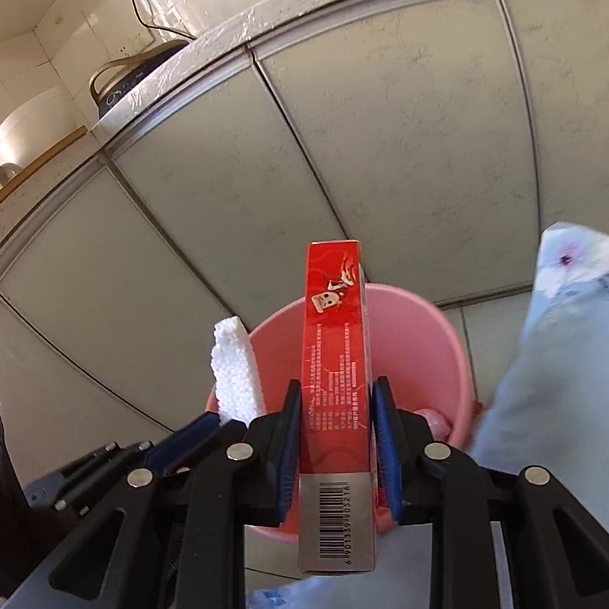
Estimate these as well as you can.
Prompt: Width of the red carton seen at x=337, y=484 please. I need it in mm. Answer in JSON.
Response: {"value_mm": 23}

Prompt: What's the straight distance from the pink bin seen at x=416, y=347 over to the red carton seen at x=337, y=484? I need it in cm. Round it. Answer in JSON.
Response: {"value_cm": 22}

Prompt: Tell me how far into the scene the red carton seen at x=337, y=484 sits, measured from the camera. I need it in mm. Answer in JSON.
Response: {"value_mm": 96}

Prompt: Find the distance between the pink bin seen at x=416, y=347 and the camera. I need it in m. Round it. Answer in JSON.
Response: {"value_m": 0.31}

